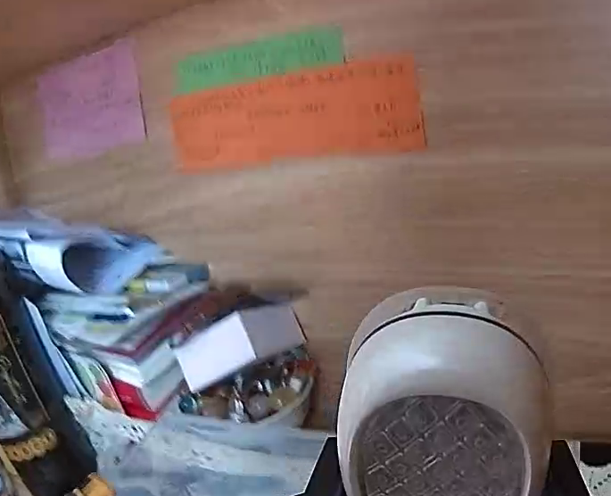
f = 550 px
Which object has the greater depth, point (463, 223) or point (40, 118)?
point (40, 118)
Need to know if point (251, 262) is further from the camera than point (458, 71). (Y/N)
Y
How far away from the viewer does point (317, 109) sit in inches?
14.6 in
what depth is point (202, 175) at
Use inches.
17.3 in
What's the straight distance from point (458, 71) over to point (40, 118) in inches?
16.4 in
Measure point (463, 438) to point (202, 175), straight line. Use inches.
15.1 in
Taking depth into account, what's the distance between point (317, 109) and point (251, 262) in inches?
5.4 in
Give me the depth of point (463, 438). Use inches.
3.2 in
